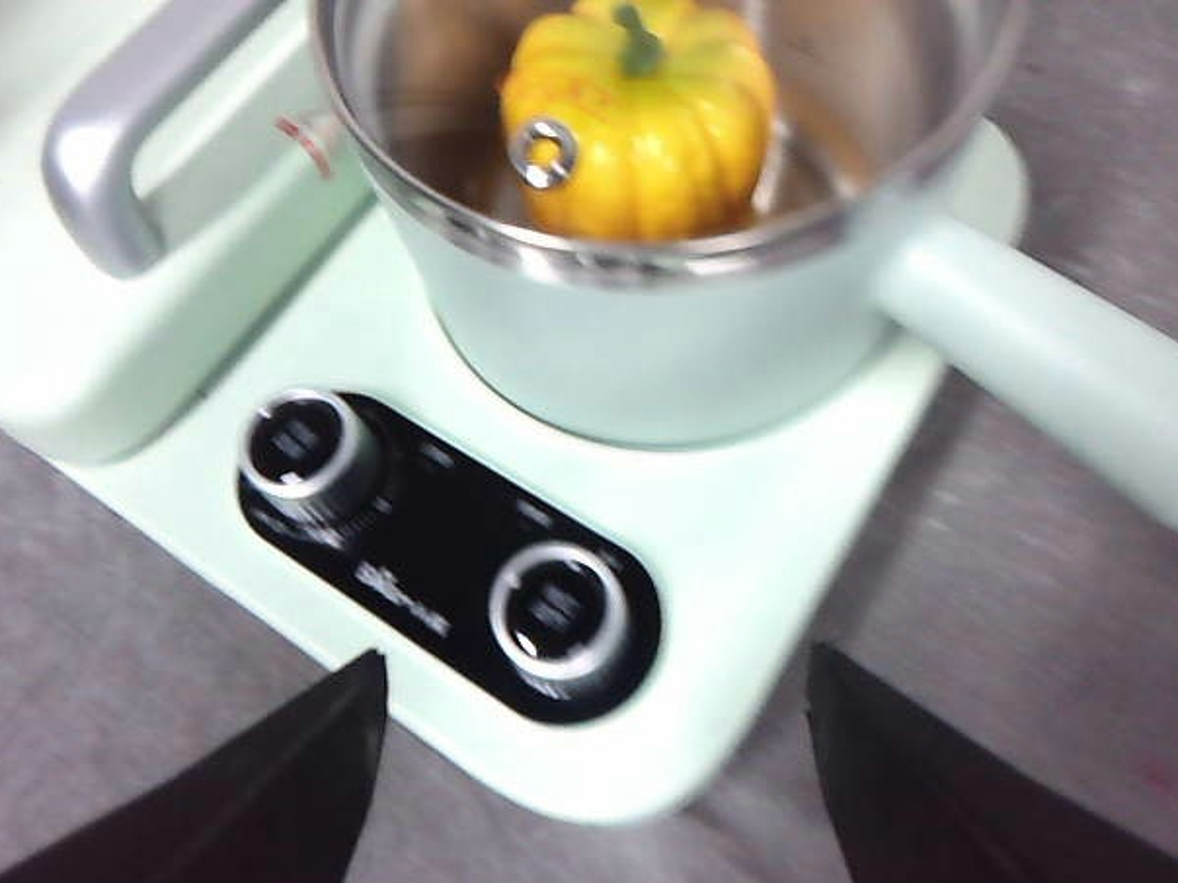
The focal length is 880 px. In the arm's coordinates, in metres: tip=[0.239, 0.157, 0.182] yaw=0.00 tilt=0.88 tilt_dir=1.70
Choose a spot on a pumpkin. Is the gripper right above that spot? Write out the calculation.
Pumpkin: at (640, 119)
Spot straight below the gripper: (657, 788)
Error right in the picture: about 0.005 m
Error up in the picture: about 0.153 m
Picture right, in the arm's axes = (cos(yaw), sin(yaw)) = (cos(0.00), sin(0.00)) = (1.000, 0.000)
Picture up, in the arm's axes = (-sin(yaw), cos(yaw)) = (0.000, 1.000)
Move = error right * picture right + error up * picture up = 0.005 * (1.000, 0.000) + 0.153 * (0.000, 1.000) = (0.005, 0.153) m
New position = tip + move = (0.239, 0.157) + (0.005, 0.153) = (0.244, 0.310) m
Distance to move = sqrt(0.005^2 + 0.153^2) = 0.153 m
Lined up (within 0.02 m)? 0.153 >= 0.02, so no
